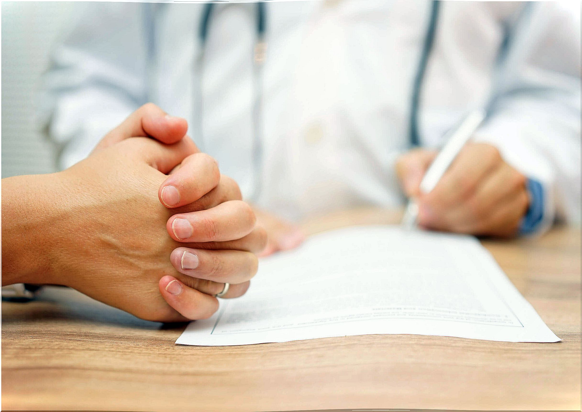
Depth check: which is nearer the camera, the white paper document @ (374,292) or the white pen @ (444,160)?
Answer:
It looks like the white paper document is nearer.
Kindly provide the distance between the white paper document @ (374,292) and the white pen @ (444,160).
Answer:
Estimated: 21.2 centimetres.
